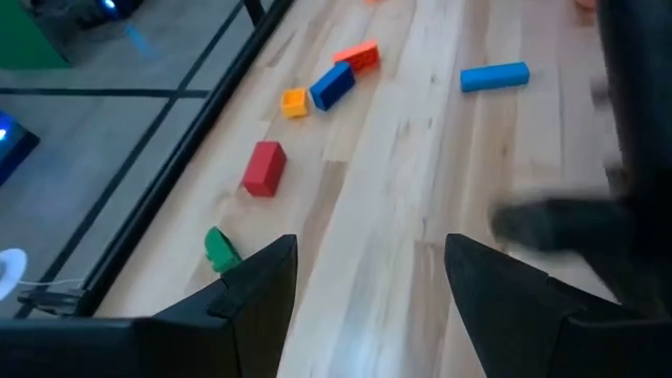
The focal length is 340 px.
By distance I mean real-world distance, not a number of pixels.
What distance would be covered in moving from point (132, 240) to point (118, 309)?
78 millimetres

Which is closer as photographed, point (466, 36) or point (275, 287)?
point (275, 287)

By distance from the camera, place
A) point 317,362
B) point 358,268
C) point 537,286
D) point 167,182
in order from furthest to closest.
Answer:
1. point 167,182
2. point 358,268
3. point 317,362
4. point 537,286

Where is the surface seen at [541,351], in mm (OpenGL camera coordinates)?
(38, -30, -63)

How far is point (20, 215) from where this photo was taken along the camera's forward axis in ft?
6.20

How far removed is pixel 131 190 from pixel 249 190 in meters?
1.72

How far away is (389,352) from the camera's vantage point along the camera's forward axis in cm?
28.1

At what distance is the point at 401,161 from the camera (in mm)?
387

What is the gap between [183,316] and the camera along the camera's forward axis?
0.06m

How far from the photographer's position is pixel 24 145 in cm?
220.1

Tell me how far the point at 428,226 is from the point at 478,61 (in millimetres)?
256

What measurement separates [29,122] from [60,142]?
511 millimetres

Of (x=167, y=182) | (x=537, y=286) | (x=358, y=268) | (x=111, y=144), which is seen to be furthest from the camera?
(x=111, y=144)

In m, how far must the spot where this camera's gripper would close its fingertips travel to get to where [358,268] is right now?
0.23

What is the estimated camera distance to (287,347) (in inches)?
11.89

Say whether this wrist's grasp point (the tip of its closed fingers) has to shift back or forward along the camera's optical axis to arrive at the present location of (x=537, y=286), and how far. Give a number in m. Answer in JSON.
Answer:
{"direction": "back", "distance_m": 0.040}

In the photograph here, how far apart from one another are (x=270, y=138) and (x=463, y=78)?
0.26 meters

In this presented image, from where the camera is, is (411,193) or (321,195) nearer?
(411,193)

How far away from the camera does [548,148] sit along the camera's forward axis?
0.35m

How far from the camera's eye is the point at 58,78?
8.979ft

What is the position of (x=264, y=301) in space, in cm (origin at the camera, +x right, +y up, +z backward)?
(-1.6, -2.4, -7.4)

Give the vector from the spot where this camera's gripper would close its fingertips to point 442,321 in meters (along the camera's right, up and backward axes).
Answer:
(0.077, -0.090, -0.175)

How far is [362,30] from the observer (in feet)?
1.79

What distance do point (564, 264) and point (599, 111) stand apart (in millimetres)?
188

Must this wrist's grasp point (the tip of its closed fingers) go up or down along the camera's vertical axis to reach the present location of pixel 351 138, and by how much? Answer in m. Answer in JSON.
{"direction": "up", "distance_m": 0.087}

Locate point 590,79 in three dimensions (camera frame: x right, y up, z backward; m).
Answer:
(0.293, 0.132, -0.391)

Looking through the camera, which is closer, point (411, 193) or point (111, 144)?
point (411, 193)
